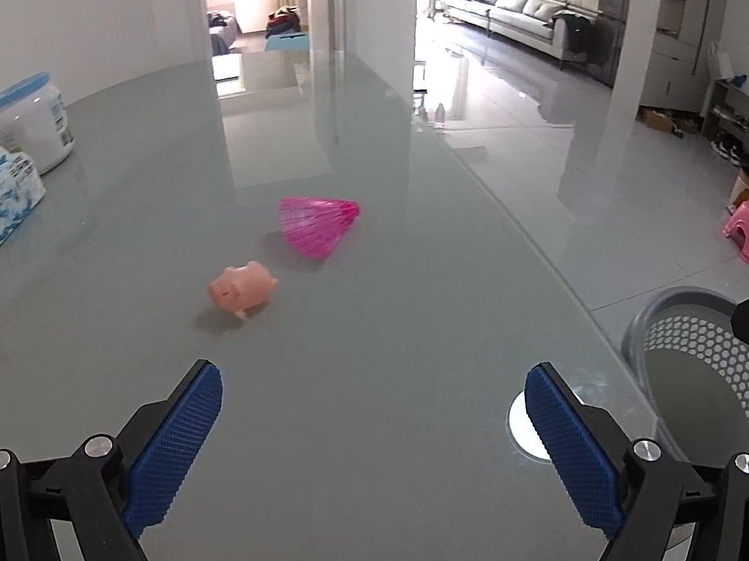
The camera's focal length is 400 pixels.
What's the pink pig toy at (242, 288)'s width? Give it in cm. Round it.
5
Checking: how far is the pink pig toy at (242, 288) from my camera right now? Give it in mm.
280
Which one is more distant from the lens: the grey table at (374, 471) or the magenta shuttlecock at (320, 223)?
magenta shuttlecock
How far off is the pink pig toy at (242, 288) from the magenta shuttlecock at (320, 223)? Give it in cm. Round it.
10
